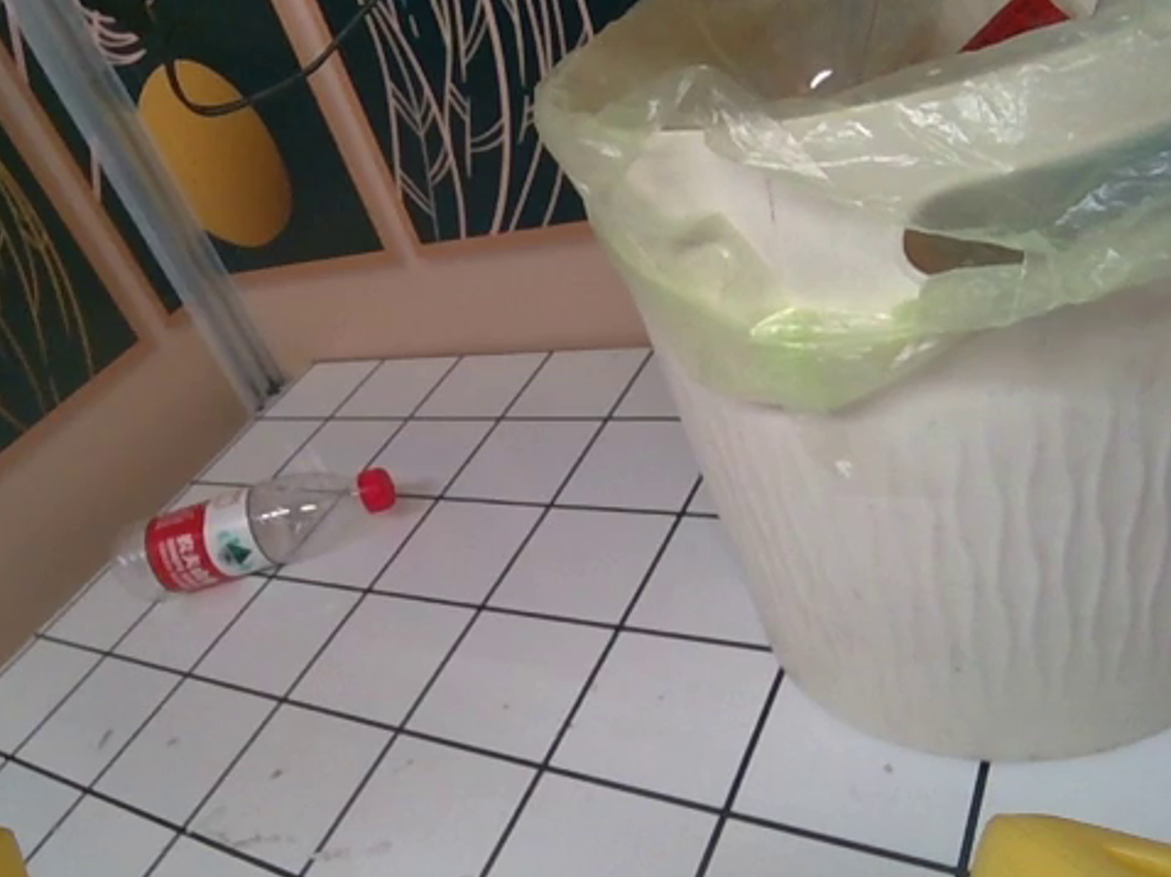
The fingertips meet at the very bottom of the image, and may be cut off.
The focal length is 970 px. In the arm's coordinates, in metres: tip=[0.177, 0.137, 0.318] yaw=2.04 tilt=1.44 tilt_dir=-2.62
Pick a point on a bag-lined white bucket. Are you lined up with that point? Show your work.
Bag-lined white bucket: pixel (966, 530)
Where the gripper would land, going straight down: below the image
Gap right in the image ≈ 0.113 m
Gap up in the image ≈ 0.210 m
Image right, in the arm's axes = (cos(yaw), sin(yaw)) = (cos(2.04), sin(2.04)) = (-0.452, 0.892)
Image up, in the arm's axes = (-sin(yaw), cos(yaw)) = (-0.892, -0.452)
Move = gap right · image right + gap up · image up = 0.113 · (-0.452, 0.892) + 0.210 · (-0.892, -0.452) = (-0.238, 0.006) m
Target = tip + move = (0.177, 0.137) + (-0.238, 0.006) = (-0.061, 0.143) m
Length of the move = √((-0.238)² + 0.006²) = 0.238 m
Lined up (within 0.02 m)? 0.238 ≥ 0.02, so no
